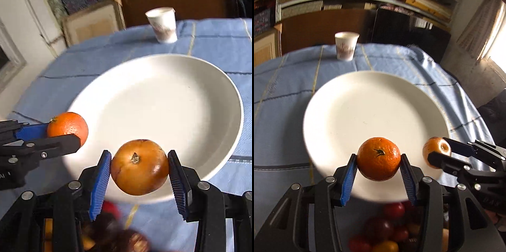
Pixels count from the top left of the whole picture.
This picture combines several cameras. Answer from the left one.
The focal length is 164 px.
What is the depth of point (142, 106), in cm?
26.0
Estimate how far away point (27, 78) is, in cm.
115.3
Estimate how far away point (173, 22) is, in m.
0.361
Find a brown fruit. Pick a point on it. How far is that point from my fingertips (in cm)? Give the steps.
Where the fingertips would meet: at (141, 158), depth: about 12.9 cm
Brown fruit: at (139, 166), depth: about 11.0 cm
Ahead = object depth - fingertip depth = 11.0 - 12.9 = -1.9 cm
Right of the fingertips: about -0.1 cm
Down from the fingertips: about 0.0 cm
Distance = sqrt(ahead^2 + right^2 + down^2) = sqrt((-1.9)^2 + (-0.1)^2 + 0.0^2) = 1.9 cm
